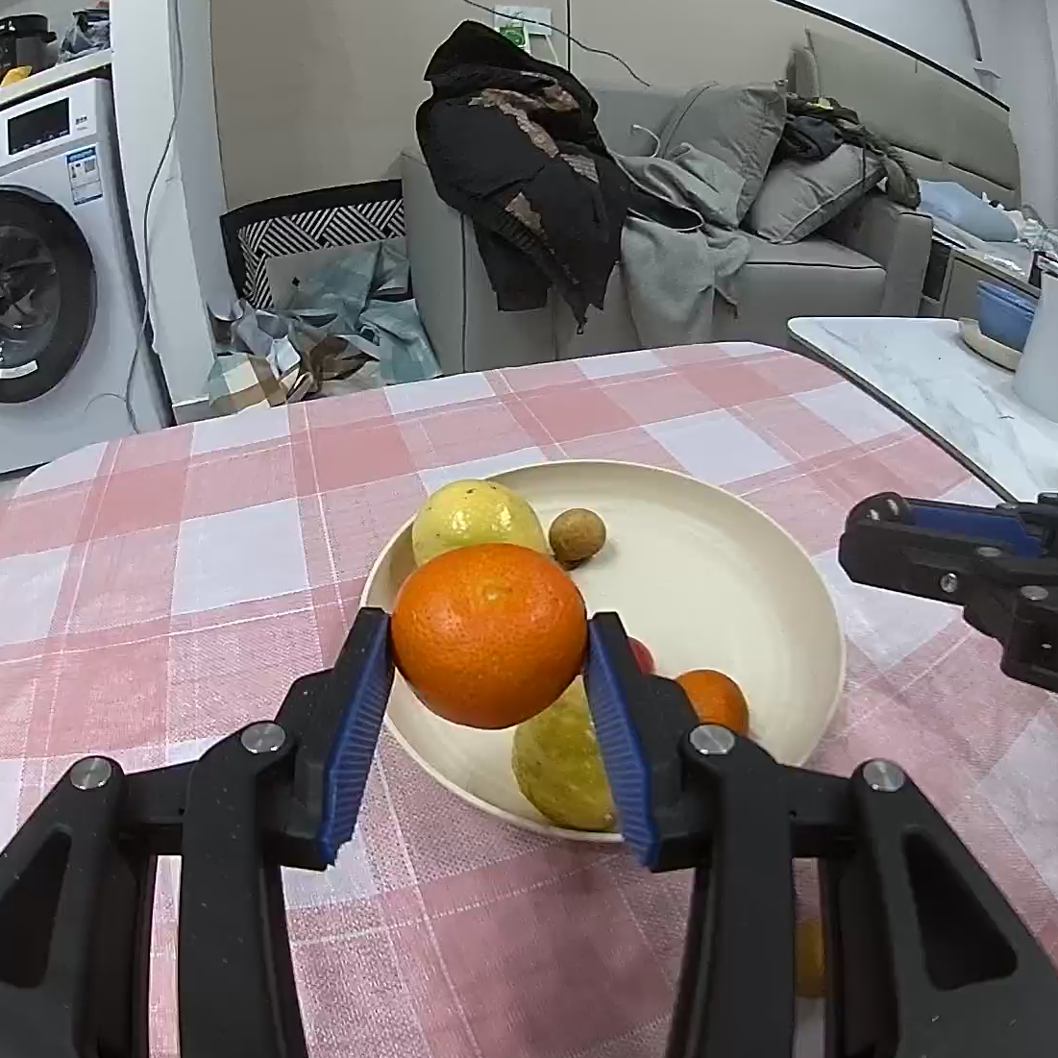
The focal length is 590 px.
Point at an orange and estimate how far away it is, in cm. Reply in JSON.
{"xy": [490, 626], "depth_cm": 10.4}
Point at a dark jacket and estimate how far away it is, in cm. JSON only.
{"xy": [511, 144], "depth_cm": 90.5}
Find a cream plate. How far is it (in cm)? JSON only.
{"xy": [703, 578], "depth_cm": 26.3}
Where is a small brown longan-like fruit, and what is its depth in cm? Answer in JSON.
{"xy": [576, 534], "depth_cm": 26.5}
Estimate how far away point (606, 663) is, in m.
0.10
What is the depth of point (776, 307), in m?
1.24
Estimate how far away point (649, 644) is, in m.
0.24
